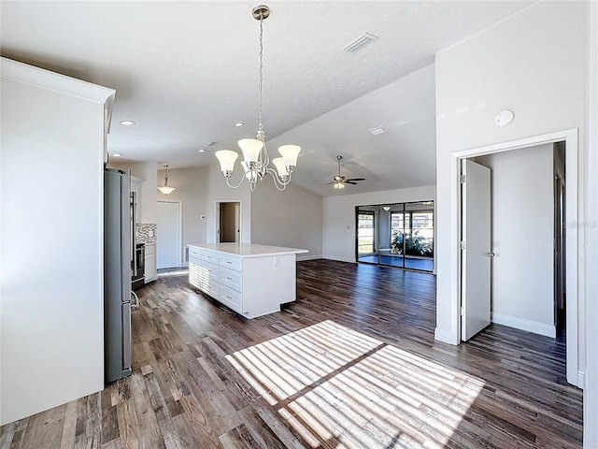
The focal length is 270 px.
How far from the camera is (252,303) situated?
379 centimetres

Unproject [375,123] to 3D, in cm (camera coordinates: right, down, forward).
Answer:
(141, -187, 502)

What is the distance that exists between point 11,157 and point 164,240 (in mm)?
6651

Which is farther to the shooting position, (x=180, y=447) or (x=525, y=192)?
(x=525, y=192)

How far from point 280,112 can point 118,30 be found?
7.86 ft

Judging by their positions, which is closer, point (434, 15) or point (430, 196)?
point (434, 15)

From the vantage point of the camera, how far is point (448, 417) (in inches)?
72.4

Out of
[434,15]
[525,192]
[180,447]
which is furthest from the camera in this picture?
[525,192]

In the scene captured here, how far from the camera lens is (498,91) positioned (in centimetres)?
258

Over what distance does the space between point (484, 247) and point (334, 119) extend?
10.9 ft

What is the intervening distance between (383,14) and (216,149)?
15.0 ft

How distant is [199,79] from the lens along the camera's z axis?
2.99 metres

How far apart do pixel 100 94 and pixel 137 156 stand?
179 inches

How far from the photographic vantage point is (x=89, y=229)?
2117 millimetres

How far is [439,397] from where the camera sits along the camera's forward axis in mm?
2059

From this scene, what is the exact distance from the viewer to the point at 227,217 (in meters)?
10.3

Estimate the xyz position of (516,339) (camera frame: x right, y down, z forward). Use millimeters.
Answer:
(2456, 1294, 3074)

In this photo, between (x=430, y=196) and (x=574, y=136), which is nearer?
(x=574, y=136)

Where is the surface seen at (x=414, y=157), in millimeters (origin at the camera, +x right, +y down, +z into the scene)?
(2543, -1472, 5992)

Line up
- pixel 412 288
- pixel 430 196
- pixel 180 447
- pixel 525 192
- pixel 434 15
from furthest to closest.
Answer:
pixel 430 196 > pixel 412 288 > pixel 525 192 > pixel 434 15 > pixel 180 447

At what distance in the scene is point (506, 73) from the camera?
253cm

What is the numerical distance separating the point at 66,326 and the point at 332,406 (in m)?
2.05

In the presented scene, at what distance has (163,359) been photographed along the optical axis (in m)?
2.64
